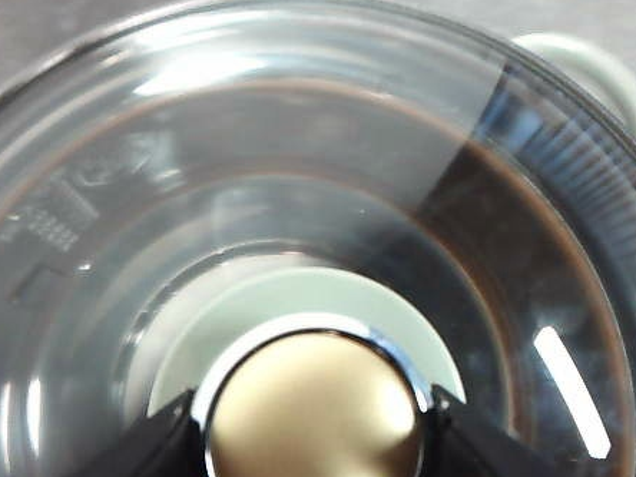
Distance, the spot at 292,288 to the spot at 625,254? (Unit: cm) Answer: 9.1cm
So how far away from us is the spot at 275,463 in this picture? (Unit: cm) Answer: 9.6cm
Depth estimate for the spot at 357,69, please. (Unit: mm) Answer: 197mm
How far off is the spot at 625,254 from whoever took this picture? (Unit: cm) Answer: 17.0cm
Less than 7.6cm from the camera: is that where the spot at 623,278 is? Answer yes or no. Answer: no
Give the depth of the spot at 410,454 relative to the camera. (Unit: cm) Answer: 9.8cm
